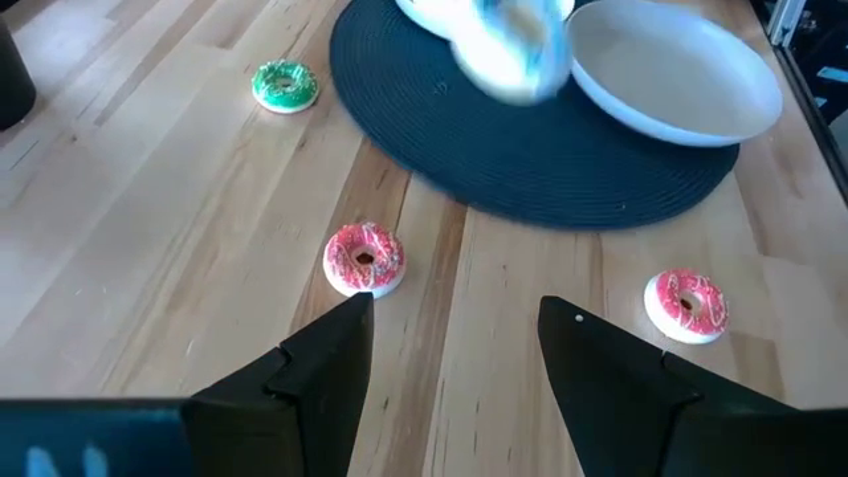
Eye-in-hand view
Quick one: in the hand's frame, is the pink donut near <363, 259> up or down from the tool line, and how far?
Down by 4 cm.

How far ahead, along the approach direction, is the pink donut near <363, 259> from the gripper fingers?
15 cm.

